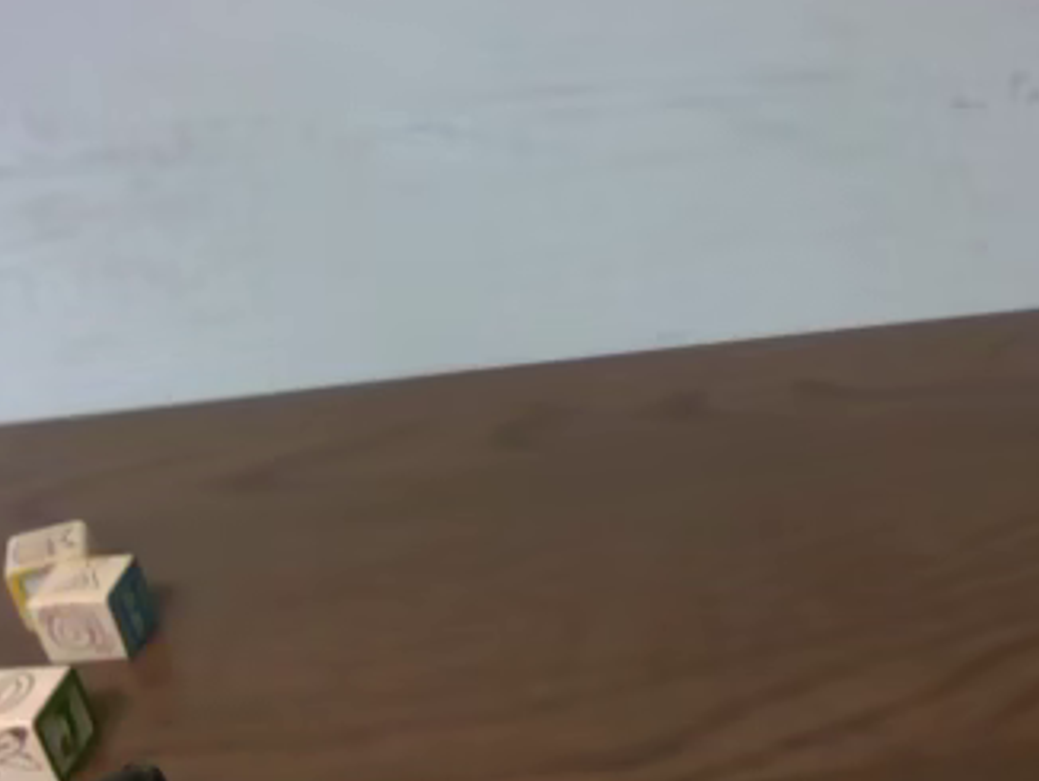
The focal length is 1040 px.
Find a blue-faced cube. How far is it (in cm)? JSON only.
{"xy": [90, 604], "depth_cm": 38.3}
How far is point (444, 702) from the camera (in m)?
0.366
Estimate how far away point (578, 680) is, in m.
0.374
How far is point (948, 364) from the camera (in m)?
0.592
